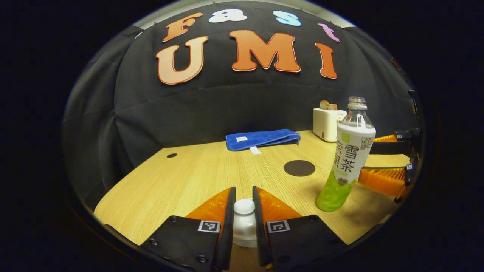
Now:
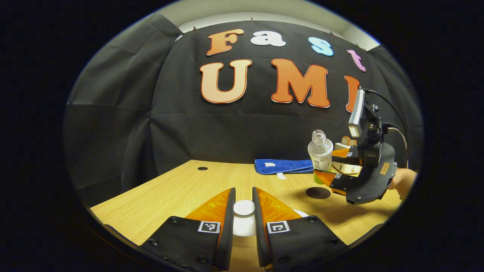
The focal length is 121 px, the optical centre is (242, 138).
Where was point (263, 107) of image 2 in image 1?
[225, 78]
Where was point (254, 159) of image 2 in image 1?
[225, 135]
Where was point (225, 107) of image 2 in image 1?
[185, 86]
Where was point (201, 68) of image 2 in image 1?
[157, 55]
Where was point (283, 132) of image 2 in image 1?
[250, 103]
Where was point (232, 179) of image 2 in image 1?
[201, 161]
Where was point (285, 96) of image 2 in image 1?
[247, 63]
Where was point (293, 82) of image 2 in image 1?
[256, 50]
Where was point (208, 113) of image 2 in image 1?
[169, 95]
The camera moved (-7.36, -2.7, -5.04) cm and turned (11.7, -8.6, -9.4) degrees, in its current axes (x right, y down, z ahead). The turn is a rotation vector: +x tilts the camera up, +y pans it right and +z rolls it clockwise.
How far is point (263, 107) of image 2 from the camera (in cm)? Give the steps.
Match in image 1: (225, 78)
Lens distortion: too large to triangulate
Estimated depth ~ 63.5 cm
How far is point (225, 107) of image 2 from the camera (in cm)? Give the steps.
Match in image 1: (185, 86)
Lens distortion: too large to triangulate
Estimated depth ~ 65.8 cm
